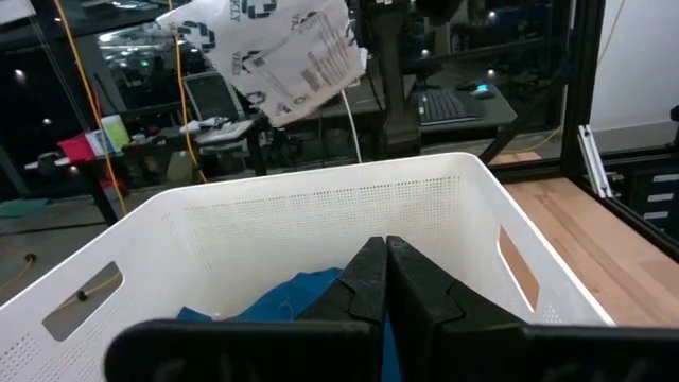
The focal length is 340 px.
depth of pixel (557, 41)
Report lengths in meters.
Approximately 3.17 metres
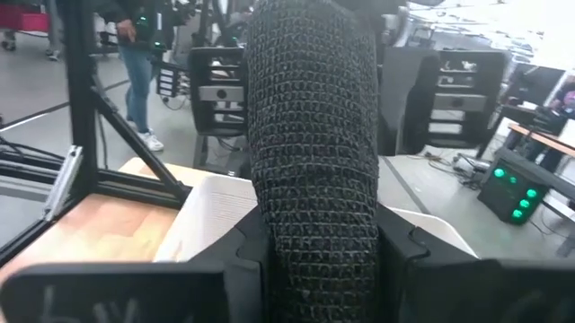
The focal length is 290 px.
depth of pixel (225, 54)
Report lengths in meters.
Approximately 0.19 metres
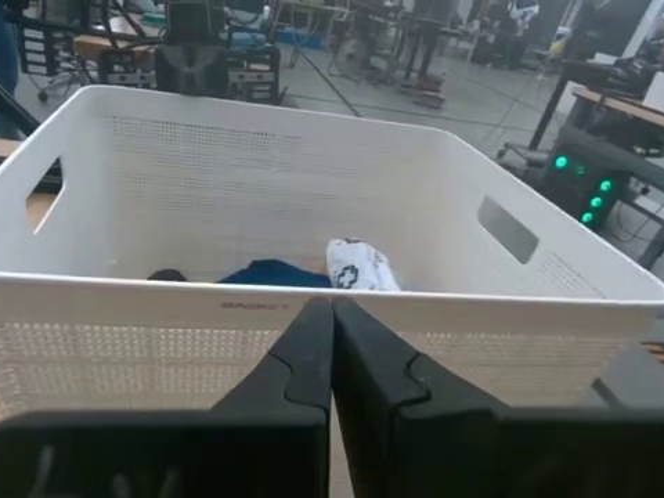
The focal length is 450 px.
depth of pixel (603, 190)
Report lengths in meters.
Approximately 2.93 metres
